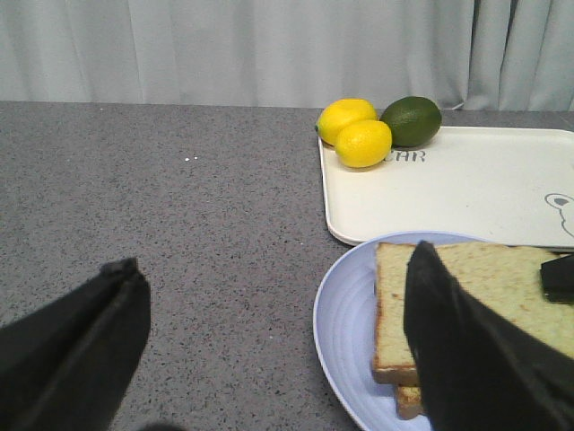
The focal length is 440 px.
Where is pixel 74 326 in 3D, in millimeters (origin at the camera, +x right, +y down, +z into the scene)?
(-36, 22, 75)

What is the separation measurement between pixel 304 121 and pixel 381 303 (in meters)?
0.41

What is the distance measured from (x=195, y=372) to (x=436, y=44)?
1.936 feet

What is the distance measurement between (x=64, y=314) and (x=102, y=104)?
0.72 meters

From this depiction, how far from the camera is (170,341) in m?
0.34

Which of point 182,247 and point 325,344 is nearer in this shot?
point 325,344

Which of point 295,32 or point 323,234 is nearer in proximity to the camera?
point 323,234

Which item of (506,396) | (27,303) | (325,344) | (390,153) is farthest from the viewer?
(390,153)

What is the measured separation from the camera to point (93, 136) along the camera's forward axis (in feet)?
2.07

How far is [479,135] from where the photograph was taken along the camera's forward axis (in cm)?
65.2

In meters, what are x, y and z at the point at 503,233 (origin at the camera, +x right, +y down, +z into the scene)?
(0.224, 0.039, 0.459)

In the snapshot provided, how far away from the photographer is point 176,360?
32.7cm

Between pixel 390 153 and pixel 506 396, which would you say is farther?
pixel 390 153

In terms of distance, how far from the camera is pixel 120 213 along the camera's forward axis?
1.566 ft

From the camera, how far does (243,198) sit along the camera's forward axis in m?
0.51

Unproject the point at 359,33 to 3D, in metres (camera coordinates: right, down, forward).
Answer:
(0.109, -0.246, 0.673)

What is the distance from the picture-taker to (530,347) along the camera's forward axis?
7.4 cm

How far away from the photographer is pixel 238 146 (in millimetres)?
611

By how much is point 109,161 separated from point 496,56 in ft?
1.95

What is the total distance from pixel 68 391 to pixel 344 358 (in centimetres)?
27.4

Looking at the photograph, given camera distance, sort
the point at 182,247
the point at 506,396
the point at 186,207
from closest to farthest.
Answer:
1. the point at 506,396
2. the point at 182,247
3. the point at 186,207

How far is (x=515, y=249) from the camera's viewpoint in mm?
352

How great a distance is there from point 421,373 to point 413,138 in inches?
20.51
